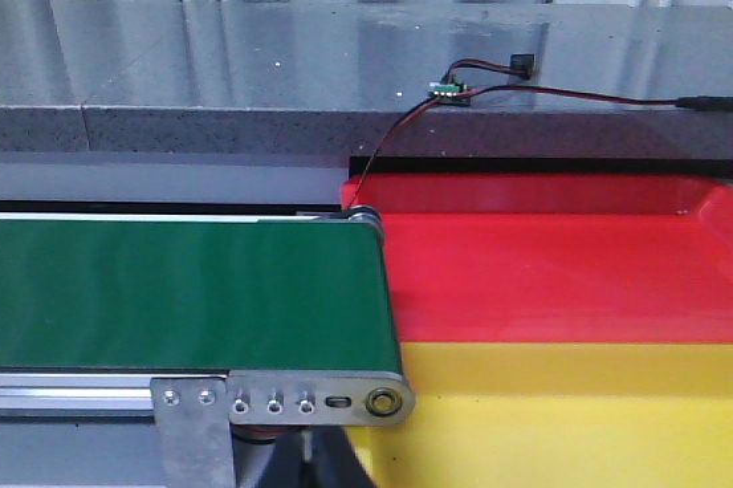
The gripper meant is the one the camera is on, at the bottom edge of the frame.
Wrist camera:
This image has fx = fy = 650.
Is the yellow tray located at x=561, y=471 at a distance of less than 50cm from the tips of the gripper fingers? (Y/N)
Y

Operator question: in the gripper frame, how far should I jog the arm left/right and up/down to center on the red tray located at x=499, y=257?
14.6cm right, then 7.6cm down

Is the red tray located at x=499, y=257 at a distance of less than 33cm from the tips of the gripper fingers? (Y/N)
N

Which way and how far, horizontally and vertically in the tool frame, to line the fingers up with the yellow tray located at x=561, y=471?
12.2cm right, then 12.1cm down

